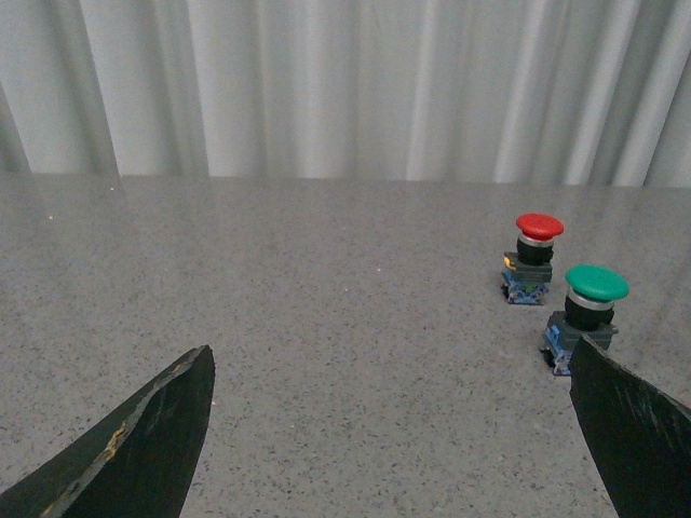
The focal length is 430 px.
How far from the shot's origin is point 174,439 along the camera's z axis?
80 millimetres

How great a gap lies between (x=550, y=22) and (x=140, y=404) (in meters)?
0.69

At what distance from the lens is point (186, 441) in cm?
8.5

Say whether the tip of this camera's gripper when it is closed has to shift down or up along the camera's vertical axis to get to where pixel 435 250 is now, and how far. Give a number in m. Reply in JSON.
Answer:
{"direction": "up", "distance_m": 0.037}

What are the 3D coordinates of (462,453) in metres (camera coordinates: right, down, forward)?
(0.069, 0.110, 0.251)

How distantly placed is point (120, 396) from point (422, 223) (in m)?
0.38

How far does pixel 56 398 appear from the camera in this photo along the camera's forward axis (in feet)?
0.93

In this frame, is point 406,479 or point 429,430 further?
point 429,430

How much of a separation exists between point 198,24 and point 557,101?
1.740 ft

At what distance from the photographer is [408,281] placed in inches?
16.44

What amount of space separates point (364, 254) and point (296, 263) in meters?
0.07

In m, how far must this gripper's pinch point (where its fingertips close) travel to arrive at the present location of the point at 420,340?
0.25

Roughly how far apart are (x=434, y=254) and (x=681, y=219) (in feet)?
1.20

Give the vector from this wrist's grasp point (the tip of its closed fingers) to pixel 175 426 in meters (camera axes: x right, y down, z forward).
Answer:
(-0.041, 0.009, -0.022)

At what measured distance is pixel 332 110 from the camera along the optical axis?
64.6 centimetres

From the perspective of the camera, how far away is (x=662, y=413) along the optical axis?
0.07 metres

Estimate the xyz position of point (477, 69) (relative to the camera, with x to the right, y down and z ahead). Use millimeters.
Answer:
(193, -286, 625)

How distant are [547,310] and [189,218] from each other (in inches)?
16.56

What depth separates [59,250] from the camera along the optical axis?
0.46 metres

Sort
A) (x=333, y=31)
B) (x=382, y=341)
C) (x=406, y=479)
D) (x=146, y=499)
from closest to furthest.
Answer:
(x=146, y=499) → (x=406, y=479) → (x=382, y=341) → (x=333, y=31)

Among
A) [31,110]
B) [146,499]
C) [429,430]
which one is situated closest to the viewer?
[146,499]

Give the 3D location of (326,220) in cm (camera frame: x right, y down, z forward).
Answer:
(-2.3, -5.6, 54.0)

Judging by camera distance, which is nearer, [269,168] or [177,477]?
[177,477]

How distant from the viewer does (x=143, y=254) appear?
1.509ft

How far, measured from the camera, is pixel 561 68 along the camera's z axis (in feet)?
2.05

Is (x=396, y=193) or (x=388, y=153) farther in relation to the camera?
(x=388, y=153)

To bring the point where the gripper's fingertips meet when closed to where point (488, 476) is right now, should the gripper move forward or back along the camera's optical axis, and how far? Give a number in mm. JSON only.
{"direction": "forward", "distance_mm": 137}
